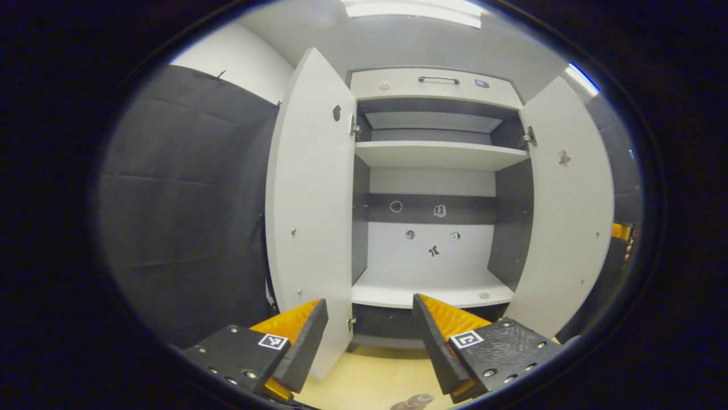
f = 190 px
* **distance from the surface at <232, 143> to the surface at <352, 219>:** 90 cm
* **line length the surface at <503, 241> to the surface at <385, 81>:** 71 cm
* **z offset the surface at <232, 143> from the surface at <503, 241>:** 28 cm
* **the surface at <352, 219> depth from viewpoint:** 51 cm
* **measured depth of the surface at <385, 81>:** 41 cm
* **farther target (the surface at <494, 102>, the surface at <427, 191>):** the surface at <427, 191>
* **distance camera to the surface at <493, 142>:** 54 cm
